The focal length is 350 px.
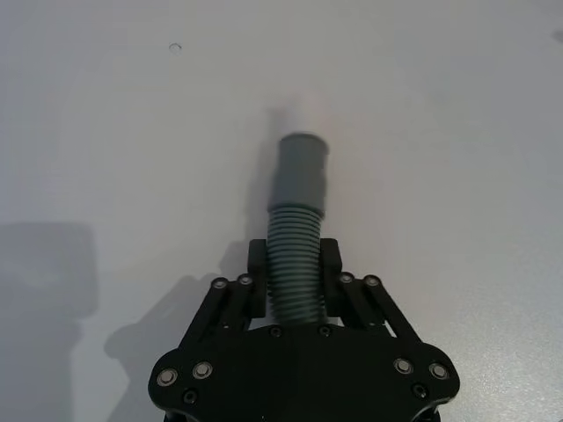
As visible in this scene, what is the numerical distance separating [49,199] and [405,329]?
172mm

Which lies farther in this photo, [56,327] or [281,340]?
[56,327]

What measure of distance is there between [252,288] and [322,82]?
11.5 centimetres

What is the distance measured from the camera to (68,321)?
155 millimetres

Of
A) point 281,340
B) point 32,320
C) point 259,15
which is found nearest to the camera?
point 281,340

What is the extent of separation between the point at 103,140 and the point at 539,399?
24.2 cm

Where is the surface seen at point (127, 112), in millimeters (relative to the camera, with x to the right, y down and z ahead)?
(-81, -53, 183)

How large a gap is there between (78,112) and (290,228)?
12.8 cm

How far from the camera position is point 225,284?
5.84 inches

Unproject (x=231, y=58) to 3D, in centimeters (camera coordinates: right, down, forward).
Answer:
(-2.7, -8.6, 19.4)

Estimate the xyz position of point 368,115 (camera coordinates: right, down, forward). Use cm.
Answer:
(4.6, -5.1, 18.1)

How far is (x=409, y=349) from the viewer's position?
0.109 metres

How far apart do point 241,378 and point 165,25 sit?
0.190 metres

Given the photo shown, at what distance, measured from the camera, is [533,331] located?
0.532 ft

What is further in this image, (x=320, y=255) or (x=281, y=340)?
(x=320, y=255)

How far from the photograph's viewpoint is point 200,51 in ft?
0.636

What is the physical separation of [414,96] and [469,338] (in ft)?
0.410

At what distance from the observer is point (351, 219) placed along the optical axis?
0.169m

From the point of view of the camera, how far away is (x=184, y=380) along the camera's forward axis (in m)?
0.101

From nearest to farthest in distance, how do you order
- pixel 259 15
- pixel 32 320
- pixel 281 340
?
pixel 281 340 → pixel 32 320 → pixel 259 15

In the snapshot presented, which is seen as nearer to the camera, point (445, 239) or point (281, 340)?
point (281, 340)

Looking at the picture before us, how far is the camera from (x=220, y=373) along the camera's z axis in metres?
0.102

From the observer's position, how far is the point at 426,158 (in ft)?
0.584
